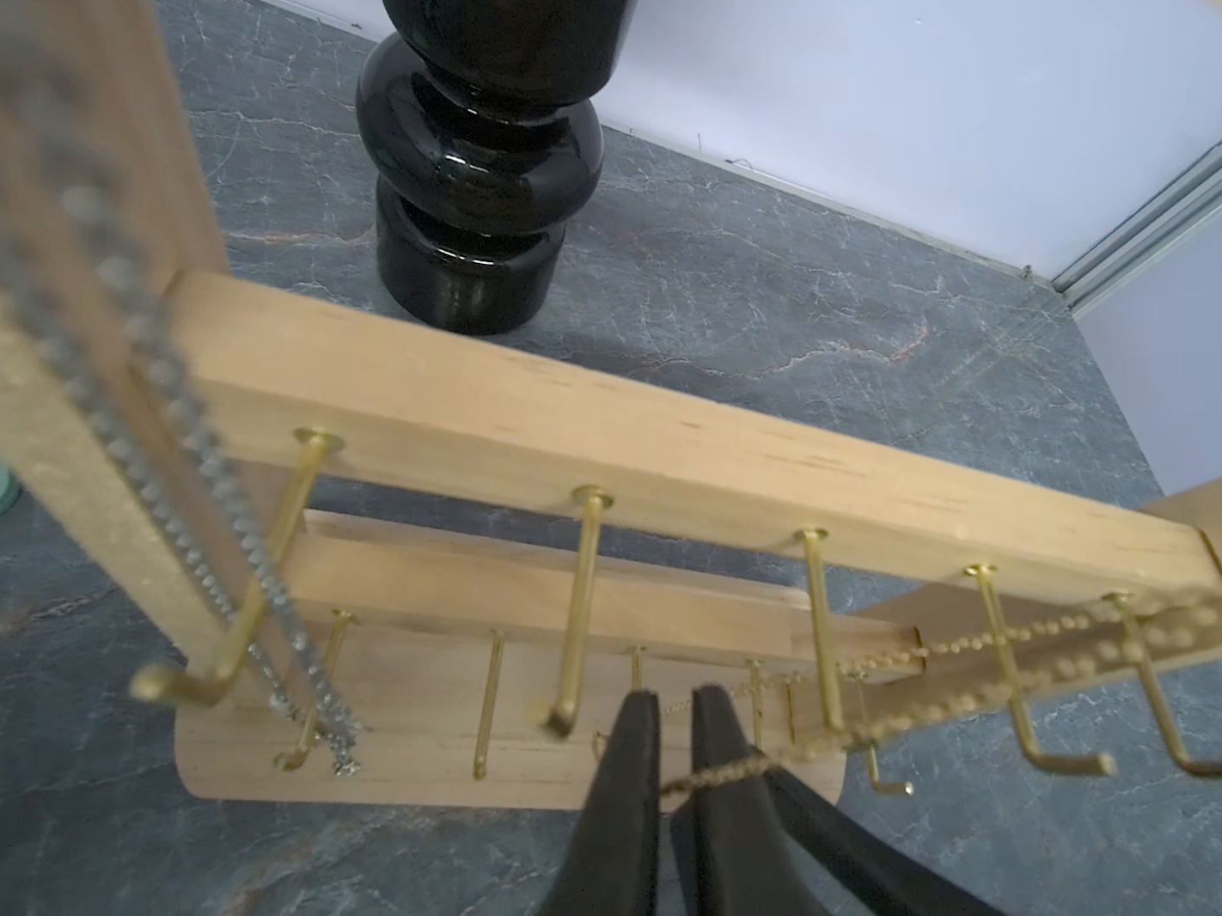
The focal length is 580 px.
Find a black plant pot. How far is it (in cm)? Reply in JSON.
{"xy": [510, 4], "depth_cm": 18.1}
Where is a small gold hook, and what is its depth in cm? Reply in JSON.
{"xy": [291, 760], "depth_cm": 18.5}
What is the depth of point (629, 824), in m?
0.067
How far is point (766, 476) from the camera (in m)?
0.094
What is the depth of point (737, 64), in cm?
45.9
